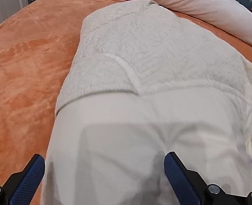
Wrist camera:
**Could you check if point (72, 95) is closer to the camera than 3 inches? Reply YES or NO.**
NO

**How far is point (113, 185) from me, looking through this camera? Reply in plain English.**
The depth is 3.9 inches.

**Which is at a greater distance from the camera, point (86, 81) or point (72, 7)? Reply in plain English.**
point (72, 7)

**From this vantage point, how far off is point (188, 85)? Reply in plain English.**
Estimated at 5.7 inches.

